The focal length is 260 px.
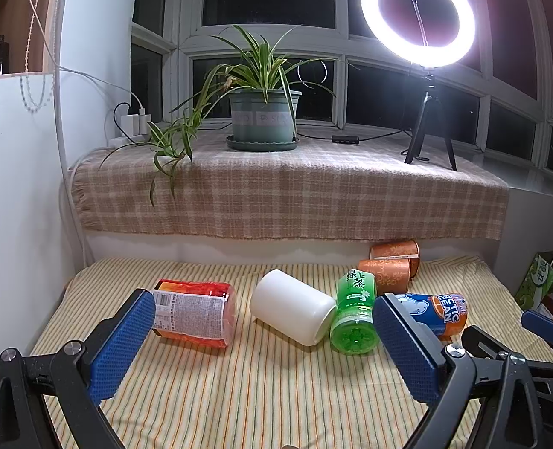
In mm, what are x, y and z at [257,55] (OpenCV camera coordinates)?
(-32, -318, 421)

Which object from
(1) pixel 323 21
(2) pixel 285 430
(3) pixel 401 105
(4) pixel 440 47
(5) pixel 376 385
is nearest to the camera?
(2) pixel 285 430

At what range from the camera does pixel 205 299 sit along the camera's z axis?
0.937 feet

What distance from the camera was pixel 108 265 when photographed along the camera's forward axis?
0.445 meters

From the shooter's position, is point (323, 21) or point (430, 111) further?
point (323, 21)

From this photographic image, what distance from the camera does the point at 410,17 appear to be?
369mm

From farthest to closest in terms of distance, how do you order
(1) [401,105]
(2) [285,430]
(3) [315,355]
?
1. (1) [401,105]
2. (3) [315,355]
3. (2) [285,430]

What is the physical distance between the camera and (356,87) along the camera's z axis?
1042mm

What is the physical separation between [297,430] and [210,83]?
0.475m

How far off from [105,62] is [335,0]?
993 mm

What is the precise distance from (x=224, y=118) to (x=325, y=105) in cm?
46.6

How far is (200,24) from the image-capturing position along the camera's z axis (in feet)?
2.846

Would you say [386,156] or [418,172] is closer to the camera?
[418,172]

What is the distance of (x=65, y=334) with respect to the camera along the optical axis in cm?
27.3

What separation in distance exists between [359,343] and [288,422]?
0.132m

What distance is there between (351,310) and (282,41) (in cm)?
109.3

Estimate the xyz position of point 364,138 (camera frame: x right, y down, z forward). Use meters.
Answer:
(0.382, -0.367, 1.044)

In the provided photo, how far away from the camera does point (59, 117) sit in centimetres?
34.3

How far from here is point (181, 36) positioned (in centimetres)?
87.3

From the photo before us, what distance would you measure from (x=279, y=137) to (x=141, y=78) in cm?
78.1

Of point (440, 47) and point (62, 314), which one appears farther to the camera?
point (440, 47)

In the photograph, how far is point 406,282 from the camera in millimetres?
362

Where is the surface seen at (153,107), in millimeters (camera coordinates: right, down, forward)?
(-525, -504, 962)
